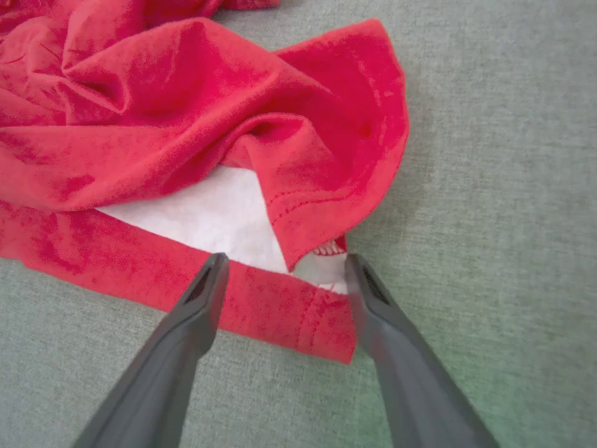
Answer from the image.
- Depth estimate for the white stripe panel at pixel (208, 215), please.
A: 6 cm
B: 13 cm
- B
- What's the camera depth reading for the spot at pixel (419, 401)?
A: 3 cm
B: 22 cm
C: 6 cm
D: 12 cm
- C
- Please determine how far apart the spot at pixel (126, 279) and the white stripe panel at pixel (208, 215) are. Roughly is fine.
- 5 cm
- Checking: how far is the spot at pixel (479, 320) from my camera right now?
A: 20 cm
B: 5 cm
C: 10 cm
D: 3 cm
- C
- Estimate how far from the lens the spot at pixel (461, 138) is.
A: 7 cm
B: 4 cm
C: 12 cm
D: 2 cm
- C
